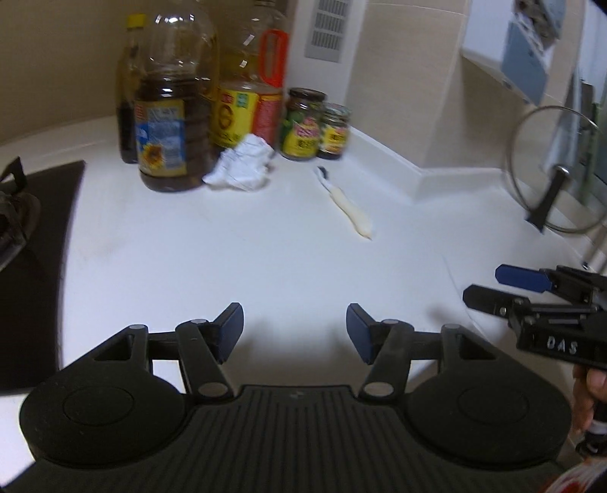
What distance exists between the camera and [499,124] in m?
0.47

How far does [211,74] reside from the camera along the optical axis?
30.5 centimetres

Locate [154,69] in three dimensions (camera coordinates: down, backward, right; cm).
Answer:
(-19.5, -25.2, -16.1)

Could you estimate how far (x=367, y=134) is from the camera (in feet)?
1.63

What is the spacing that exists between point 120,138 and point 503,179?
0.90m

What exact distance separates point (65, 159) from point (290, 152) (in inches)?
16.78

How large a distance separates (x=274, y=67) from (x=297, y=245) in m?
0.28

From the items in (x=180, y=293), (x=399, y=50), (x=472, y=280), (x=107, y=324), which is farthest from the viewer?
(x=399, y=50)

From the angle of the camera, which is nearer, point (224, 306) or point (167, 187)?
point (224, 306)

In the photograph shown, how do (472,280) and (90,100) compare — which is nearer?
(472,280)

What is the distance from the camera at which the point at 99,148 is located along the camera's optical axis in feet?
1.40

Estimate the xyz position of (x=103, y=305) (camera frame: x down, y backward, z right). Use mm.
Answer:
(58, -206, -172)

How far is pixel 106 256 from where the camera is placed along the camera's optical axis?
24.8cm

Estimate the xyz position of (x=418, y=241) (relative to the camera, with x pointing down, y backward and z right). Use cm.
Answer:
(0.1, -35.9, 16.6)

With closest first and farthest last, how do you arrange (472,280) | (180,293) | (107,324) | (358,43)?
(107,324), (180,293), (472,280), (358,43)

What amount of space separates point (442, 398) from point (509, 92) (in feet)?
2.16

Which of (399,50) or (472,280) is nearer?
(472,280)

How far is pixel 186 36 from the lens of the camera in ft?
0.80

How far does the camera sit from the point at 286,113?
1.463 ft

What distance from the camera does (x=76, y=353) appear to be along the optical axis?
0.538 ft

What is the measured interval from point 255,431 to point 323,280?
0.762 feet

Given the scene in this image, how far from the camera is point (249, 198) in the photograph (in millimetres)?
368

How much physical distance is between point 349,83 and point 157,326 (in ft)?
1.76
